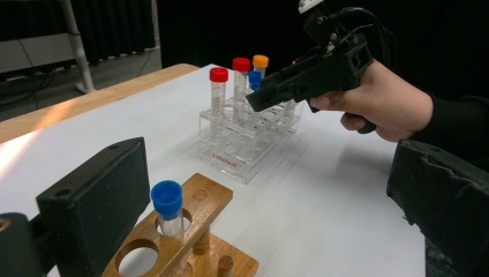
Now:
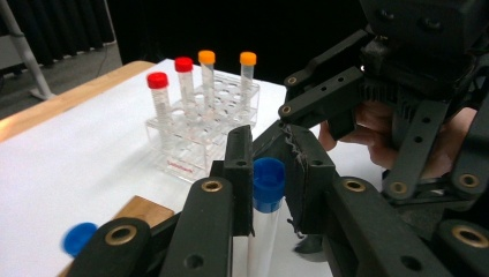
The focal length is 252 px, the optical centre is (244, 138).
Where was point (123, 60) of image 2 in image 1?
[164, 64]
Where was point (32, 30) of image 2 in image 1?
[86, 31]
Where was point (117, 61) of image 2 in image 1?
[156, 65]
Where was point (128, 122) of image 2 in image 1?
[175, 116]
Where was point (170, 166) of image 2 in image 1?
[214, 159]
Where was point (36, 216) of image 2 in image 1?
hidden
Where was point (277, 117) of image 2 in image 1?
[316, 127]
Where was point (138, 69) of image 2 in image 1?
[184, 71]
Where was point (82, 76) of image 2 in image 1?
[122, 76]
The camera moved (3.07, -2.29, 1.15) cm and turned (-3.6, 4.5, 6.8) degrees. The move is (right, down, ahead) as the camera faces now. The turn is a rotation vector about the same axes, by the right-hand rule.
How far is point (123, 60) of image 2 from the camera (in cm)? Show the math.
Same point in image 1: (164, 64)
Lens distortion: small
Corrected for the turn = (164, 64) rotated by (3.6, -4.5, -6.8) degrees = (130, 56)
Parallax in x = 130 - 123 = 7 px, too small to triangulate
Depth: about 146.7 cm
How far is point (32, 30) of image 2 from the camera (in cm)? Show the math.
Same point in image 1: (86, 31)
Lens distortion: small
Corrected for the turn = (86, 31) rotated by (3.6, -4.5, -6.8) degrees = (38, 28)
Parallax in x = 38 - 32 = 6 px, too small to triangulate
Depth: about 179.1 cm
